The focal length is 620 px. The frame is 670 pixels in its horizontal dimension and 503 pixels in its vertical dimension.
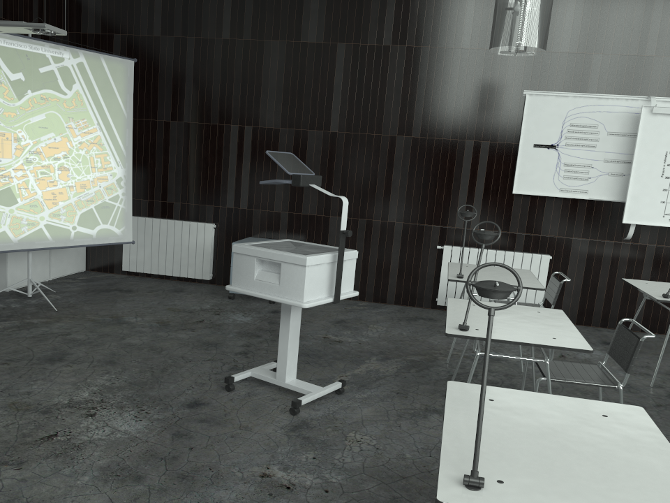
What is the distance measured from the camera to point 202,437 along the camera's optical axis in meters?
3.20

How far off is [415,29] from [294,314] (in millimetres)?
3698

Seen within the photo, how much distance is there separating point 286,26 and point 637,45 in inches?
134

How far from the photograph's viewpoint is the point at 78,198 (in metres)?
5.74

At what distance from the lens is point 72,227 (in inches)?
225

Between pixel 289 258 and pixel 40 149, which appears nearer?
pixel 289 258

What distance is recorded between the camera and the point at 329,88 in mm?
6385

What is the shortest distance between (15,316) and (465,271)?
3.72 m

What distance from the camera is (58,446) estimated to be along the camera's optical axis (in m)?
3.00

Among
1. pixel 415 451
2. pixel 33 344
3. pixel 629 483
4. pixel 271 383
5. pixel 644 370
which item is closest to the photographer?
pixel 629 483

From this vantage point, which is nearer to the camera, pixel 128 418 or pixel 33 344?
pixel 128 418

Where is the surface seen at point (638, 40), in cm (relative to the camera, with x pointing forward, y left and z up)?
(579, -285, 197)

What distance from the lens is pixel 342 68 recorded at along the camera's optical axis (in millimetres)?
6338

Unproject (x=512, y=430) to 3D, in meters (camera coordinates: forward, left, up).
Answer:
(1.94, -0.56, -0.56)

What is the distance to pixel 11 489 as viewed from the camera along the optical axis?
8.56ft

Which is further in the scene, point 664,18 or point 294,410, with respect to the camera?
point 664,18

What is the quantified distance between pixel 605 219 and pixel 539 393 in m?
4.27

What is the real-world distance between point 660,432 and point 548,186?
4.34 metres

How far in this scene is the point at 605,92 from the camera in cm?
589

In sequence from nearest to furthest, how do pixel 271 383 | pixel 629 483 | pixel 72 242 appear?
1. pixel 629 483
2. pixel 271 383
3. pixel 72 242

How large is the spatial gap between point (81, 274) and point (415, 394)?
4.51 meters

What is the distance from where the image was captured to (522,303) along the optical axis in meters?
5.10

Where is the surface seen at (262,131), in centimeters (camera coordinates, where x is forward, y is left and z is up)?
(656, 76, 127)
